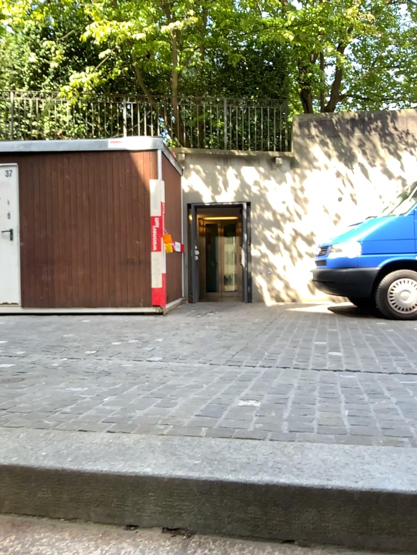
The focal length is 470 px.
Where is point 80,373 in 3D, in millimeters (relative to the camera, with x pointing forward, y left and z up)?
(2762, 765, -577)

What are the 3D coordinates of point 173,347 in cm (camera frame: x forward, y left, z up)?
(377, 29, -58)

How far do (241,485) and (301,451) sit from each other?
0.26m

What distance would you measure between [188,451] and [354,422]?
642mm

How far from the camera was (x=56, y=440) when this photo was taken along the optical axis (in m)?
1.55

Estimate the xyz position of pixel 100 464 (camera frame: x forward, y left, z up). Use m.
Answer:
(1.37, 0.32, -0.55)

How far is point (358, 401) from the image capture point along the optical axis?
6.64 feet

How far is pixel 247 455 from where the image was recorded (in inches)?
54.4

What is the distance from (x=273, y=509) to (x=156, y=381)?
1.34m

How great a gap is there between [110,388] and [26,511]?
37.8 inches

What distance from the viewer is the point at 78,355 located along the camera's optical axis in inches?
134

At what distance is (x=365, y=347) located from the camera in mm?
3725

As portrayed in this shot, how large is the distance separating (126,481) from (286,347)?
2656 millimetres

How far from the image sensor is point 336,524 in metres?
1.19

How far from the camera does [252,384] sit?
8.00 ft

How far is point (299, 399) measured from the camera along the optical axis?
2.09 m

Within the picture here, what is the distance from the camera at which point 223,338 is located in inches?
167

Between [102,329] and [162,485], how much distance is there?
373cm
